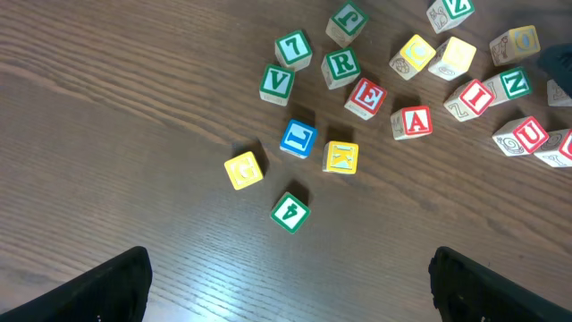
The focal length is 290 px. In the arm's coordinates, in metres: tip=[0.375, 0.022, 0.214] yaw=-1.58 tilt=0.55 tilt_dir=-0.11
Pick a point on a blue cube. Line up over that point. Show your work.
Blue cube: at (298, 139)
Where the gripper would land: (274, 213)
Error right in the image ≈ 0.023 m
Error up in the image ≈ 0.074 m
Image right, in the arm's axes = (cos(yaw), sin(yaw)) = (cos(-1.58), sin(-1.58)) = (-0.009, -1.000)
Image up, in the arm's axes = (-sin(yaw), cos(yaw)) = (1.000, -0.009)
Move = error right * image right + error up * image up = 0.023 * (-0.009, -1.000) + 0.074 * (1.000, -0.009) = (0.074, -0.024) m
New position = tip + move = (0.375, 0.022) + (0.074, -0.024) = (0.449, -0.002) m
Distance to move = sqrt(0.074^2 + (-0.024)^2) = 0.078 m
Lined up to begin with (within 0.02 m)? 0.078 >= 0.02, so no
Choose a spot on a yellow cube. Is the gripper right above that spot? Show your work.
Yellow cube: at (243, 169)
Where the gripper would land: (274, 213)
Error right in the image ≈ -0.031 m
Error up in the image ≈ 0.043 m
Image right, in the arm's axes = (cos(yaw), sin(yaw)) = (cos(-1.58), sin(-1.58)) = (-0.009, -1.000)
Image up, in the arm's axes = (-sin(yaw), cos(yaw)) = (1.000, -0.009)
Move = error right * image right + error up * image up = -0.031 * (-0.009, -1.000) + 0.043 * (1.000, -0.009) = (0.043, 0.031) m
New position = tip + move = (0.375, 0.022) + (0.043, 0.031) = (0.418, 0.053) m
Distance to move = sqrt(0.043^2 + 0.031^2) = 0.053 m
Lined up (within 0.02 m)? 0.053 >= 0.02, so no
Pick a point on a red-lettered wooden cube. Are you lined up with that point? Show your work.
Red-lettered wooden cube: at (366, 98)
Where the gripper would land: (274, 213)
Error right in the image ≈ 0.092 m
Error up in the image ≈ 0.117 m
Image right, in the arm's axes = (cos(yaw), sin(yaw)) = (cos(-1.58), sin(-1.58)) = (-0.009, -1.000)
Image up, in the arm's axes = (-sin(yaw), cos(yaw)) = (1.000, -0.009)
Move = error right * image right + error up * image up = 0.092 * (-0.009, -1.000) + 0.117 * (1.000, -0.009) = (0.116, -0.093) m
New position = tip + move = (0.375, 0.022) + (0.116, -0.093) = (0.491, -0.071) m
Distance to move = sqrt(0.116^2 + (-0.093)^2) = 0.149 m
Lined up (within 0.02 m)? 0.149 >= 0.02, so no
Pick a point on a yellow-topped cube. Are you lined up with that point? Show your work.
Yellow-topped cube: at (450, 63)
Where the gripper would land: (274, 213)
Error right in the image ≈ 0.182 m
Error up in the image ≈ 0.156 m
Image right, in the arm's axes = (cos(yaw), sin(yaw)) = (cos(-1.58), sin(-1.58)) = (-0.009, -1.000)
Image up, in the arm's axes = (-sin(yaw), cos(yaw)) = (1.000, -0.009)
Move = error right * image right + error up * image up = 0.182 * (-0.009, -1.000) + 0.156 * (1.000, -0.009) = (0.154, -0.183) m
New position = tip + move = (0.375, 0.022) + (0.154, -0.183) = (0.529, -0.161) m
Distance to move = sqrt(0.154^2 + (-0.183)^2) = 0.239 m
Lined up (within 0.02 m)? 0.239 >= 0.02, so no
